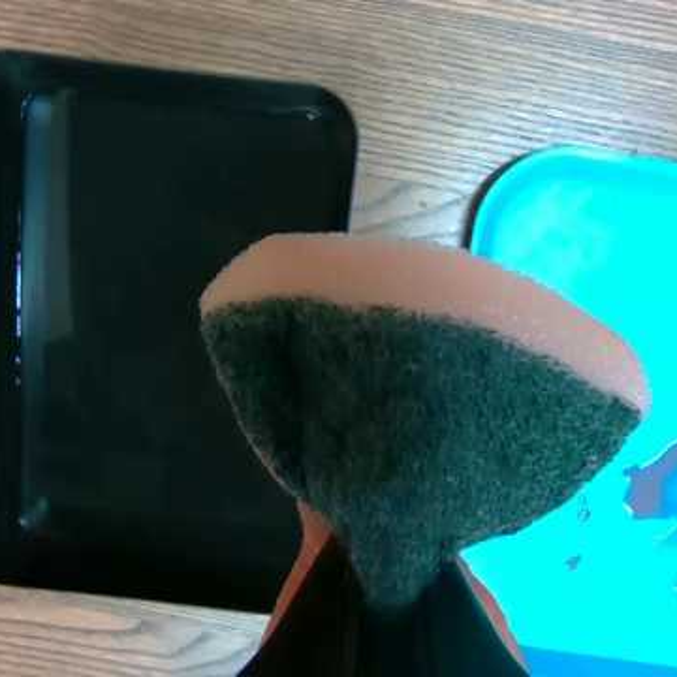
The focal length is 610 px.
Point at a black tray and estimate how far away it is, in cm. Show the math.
Pixel: (138, 168)
Edge pixels: (106, 592), (164, 71)
Size in pixels = √((164 − 106)² + (592 − 71)²) = 524 px
Real size ≈ 27.3 cm
Distance = focal length × real size / size in pixels = 610 × 27.3 / 524 = 31.8 cm
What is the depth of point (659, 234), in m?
0.33
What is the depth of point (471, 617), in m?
0.07
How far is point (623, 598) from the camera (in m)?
0.36
